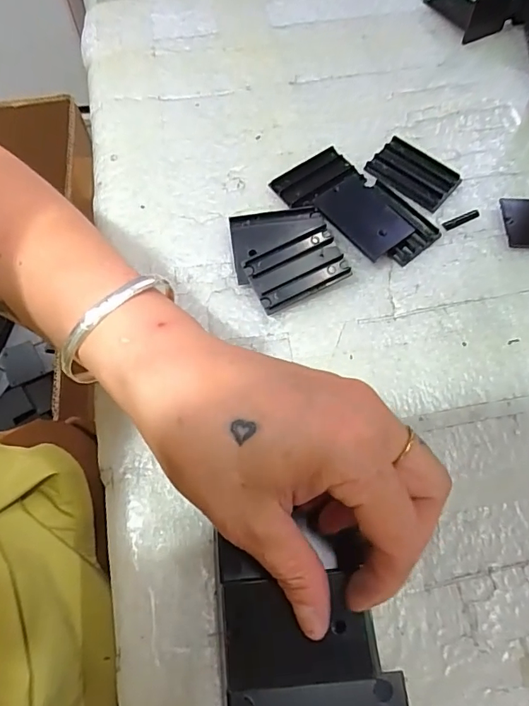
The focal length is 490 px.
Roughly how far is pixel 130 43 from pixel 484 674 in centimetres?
45.9

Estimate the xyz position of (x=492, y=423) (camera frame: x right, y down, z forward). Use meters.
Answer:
(0.120, 0.037, 0.256)

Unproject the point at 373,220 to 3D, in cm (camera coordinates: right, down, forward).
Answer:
(6.7, -8.2, 30.0)

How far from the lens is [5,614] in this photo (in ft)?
0.780

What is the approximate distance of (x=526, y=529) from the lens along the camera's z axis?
235 millimetres

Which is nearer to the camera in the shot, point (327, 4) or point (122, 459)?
point (122, 459)

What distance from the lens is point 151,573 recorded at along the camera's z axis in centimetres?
22.5

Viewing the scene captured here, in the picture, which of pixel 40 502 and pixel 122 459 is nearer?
pixel 122 459

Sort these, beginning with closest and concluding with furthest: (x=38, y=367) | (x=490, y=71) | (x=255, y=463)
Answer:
1. (x=255, y=463)
2. (x=490, y=71)
3. (x=38, y=367)

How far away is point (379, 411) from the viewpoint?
0.176 m

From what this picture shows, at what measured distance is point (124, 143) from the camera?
0.333m

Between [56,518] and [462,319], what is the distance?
28.3 cm

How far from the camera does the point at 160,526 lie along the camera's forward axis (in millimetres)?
234

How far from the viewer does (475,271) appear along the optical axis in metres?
0.295

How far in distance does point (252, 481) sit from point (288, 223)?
17.8 centimetres

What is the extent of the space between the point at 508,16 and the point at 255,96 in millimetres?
209

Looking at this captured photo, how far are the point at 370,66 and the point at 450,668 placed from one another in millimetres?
382

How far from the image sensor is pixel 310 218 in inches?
11.66

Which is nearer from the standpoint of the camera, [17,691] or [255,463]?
[255,463]

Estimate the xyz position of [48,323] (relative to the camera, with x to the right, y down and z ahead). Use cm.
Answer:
(-9.0, -1.2, 20.2)

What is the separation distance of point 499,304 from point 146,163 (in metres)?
0.241

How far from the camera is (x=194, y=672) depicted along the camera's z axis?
210mm

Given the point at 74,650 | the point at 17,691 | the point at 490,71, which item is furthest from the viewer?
the point at 490,71
